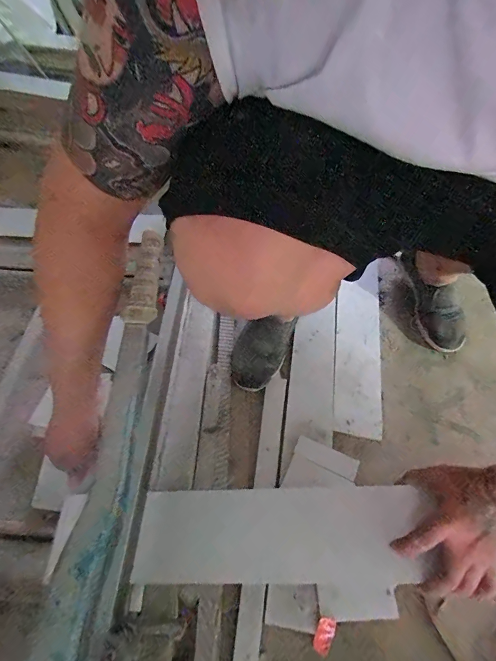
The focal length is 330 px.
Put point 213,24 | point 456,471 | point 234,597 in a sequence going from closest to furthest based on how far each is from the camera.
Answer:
point 213,24 < point 456,471 < point 234,597

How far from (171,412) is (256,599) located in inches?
11.02

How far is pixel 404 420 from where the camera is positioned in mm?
590

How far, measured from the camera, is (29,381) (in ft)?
1.804

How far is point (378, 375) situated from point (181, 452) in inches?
15.06

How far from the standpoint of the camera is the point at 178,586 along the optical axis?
0.416 metres

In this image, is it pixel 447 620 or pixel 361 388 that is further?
pixel 361 388

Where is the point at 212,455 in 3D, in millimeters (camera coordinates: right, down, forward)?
(-57, 200, 528)

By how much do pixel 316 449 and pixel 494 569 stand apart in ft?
0.832

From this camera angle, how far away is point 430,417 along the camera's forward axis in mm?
601

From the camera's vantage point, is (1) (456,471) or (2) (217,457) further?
(2) (217,457)

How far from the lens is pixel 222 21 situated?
0.157m

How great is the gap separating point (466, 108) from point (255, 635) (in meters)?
0.579

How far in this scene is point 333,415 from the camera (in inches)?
22.95

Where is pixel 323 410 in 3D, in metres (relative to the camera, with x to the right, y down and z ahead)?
(0.136, 0.144, 0.589)

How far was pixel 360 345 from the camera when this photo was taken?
0.649 m

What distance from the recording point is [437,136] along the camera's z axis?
0.693ft

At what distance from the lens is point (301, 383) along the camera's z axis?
61.5 cm

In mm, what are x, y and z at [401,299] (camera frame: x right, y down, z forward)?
(320, -63, 682)

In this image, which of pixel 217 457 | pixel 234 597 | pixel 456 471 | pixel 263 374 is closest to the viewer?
pixel 456 471

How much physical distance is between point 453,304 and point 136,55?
2.240ft

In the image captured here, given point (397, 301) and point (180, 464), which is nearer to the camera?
point (180, 464)

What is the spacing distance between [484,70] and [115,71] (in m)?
0.209
